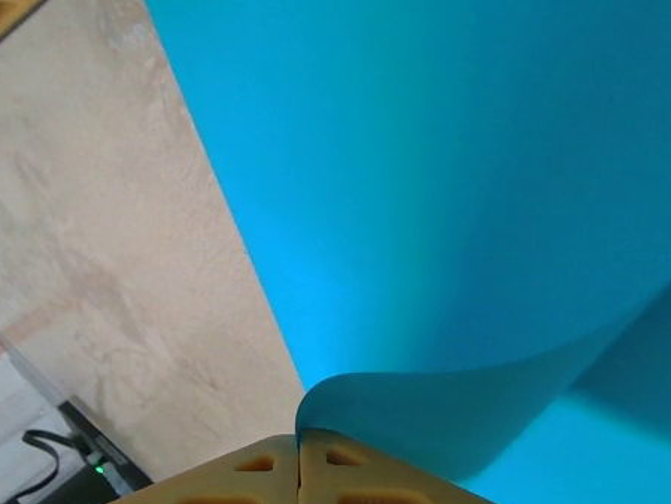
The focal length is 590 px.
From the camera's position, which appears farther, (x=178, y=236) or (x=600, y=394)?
(x=178, y=236)

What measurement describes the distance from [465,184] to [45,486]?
0.48 meters

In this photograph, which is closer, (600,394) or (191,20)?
(600,394)

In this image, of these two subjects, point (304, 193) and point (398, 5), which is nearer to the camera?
point (398, 5)

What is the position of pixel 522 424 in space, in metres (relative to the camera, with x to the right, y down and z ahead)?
(0.029, 0.027, 0.093)

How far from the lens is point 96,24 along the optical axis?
12.5 cm

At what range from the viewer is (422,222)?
0.09 meters

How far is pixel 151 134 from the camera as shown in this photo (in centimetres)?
13.5

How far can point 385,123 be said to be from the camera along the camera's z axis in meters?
0.08

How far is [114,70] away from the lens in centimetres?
13.1

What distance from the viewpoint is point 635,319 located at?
0.07 meters

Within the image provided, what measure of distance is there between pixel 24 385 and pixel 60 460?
28.6 centimetres

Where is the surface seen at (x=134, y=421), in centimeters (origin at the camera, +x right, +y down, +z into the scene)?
(-11.9, 10.0, 34.1)

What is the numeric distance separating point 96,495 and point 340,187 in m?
0.42

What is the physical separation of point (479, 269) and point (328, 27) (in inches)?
1.53

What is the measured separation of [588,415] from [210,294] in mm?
104

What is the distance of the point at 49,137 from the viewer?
18.2 centimetres

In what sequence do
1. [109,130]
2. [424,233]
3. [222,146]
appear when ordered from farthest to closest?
[109,130], [222,146], [424,233]

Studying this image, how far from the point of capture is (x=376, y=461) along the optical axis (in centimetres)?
8.0

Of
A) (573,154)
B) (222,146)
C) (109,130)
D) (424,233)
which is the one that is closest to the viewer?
(573,154)

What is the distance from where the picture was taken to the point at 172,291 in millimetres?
180

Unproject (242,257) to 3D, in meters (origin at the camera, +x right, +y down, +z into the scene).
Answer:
(-0.022, 0.001, 0.136)

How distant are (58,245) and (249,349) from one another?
0.428 feet
